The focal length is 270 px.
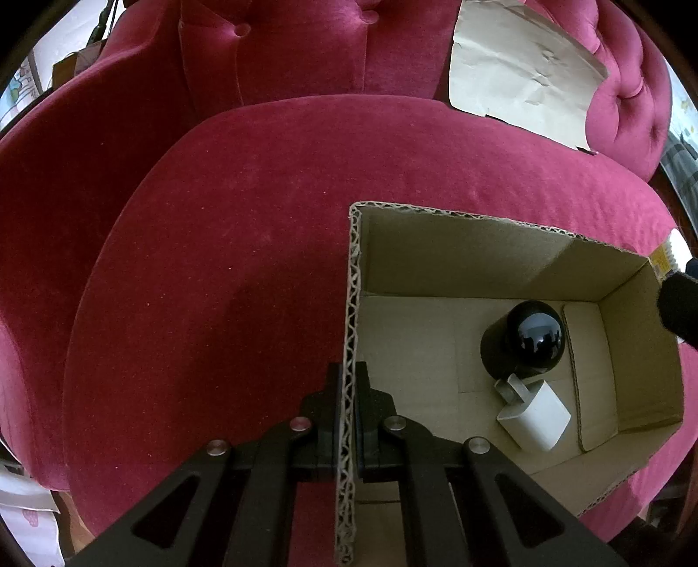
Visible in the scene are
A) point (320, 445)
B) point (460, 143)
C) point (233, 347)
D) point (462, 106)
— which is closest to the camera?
point (320, 445)

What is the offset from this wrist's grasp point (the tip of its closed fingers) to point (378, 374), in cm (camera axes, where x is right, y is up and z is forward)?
(1.7, -0.2, 0.1)

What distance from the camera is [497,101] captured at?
26.4cm

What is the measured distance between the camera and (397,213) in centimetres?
9.4

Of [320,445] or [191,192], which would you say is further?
[191,192]

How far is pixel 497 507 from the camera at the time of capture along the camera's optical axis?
1.66 inches

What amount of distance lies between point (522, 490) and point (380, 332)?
0.105 m

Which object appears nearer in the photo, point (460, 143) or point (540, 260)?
point (540, 260)

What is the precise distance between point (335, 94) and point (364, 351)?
36.3 centimetres

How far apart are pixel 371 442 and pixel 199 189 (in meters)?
0.242

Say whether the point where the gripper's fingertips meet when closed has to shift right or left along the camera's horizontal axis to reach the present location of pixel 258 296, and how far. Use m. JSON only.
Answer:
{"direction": "left", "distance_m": 0.051}

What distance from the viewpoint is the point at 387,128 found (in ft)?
0.799

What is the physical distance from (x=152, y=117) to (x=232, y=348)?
337 mm

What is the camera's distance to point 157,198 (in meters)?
0.207

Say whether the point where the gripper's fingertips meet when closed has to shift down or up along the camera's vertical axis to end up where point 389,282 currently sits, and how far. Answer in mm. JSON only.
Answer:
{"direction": "up", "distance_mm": 44}

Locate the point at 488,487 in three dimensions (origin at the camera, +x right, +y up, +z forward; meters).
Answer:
(0.037, -0.048, 0.050)

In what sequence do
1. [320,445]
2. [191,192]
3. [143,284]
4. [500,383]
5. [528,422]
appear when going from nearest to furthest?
[320,445] < [528,422] < [500,383] < [143,284] < [191,192]

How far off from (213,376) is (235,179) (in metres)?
0.170

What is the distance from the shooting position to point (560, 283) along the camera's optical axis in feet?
0.415

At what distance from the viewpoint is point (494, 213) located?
18.6 centimetres

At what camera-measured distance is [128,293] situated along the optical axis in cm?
15.7

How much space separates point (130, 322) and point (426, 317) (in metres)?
0.198

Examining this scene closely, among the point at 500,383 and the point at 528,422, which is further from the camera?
the point at 500,383

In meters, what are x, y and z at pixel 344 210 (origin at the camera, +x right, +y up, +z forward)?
(0.000, 0.065, 0.185)

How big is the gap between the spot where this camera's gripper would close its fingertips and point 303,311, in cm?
4.1

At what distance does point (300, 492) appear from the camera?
10.5 cm

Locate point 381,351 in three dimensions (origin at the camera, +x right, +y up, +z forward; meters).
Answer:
(0.019, -0.026, 0.137)
